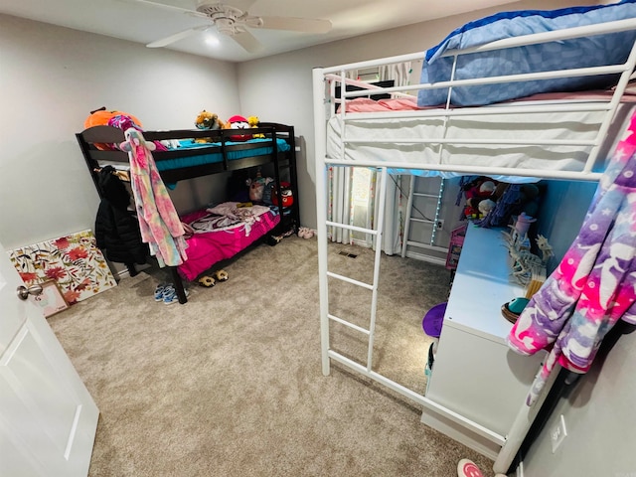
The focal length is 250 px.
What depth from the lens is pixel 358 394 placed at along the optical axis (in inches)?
61.6

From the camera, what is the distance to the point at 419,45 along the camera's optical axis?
2410mm

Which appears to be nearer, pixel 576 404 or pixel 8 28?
pixel 576 404

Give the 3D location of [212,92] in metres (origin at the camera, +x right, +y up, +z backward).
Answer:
(-1.43, 1.97, -3.35)

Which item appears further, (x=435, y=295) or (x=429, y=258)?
(x=429, y=258)

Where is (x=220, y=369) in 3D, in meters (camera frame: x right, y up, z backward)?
(-0.69, -0.92, -1.75)

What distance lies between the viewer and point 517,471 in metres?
1.17

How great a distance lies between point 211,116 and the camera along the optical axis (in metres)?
2.61

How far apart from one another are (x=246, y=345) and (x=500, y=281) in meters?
1.79

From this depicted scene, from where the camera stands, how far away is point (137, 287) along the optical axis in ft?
8.80

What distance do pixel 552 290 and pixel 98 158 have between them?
3318 millimetres

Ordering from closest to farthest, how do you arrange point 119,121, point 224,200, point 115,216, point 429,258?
point 119,121, point 115,216, point 429,258, point 224,200

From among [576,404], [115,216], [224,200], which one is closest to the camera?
[576,404]

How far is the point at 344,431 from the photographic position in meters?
1.37

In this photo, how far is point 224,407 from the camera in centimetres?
151

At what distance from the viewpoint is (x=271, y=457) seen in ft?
4.16

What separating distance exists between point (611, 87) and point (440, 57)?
1.99 feet

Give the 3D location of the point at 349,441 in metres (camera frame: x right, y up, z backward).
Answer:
(0.17, -1.08, -1.32)

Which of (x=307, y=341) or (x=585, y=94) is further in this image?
(x=307, y=341)

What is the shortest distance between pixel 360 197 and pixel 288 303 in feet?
5.62

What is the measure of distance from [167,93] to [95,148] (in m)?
1.08

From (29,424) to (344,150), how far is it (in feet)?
5.56

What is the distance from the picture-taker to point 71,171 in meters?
2.39
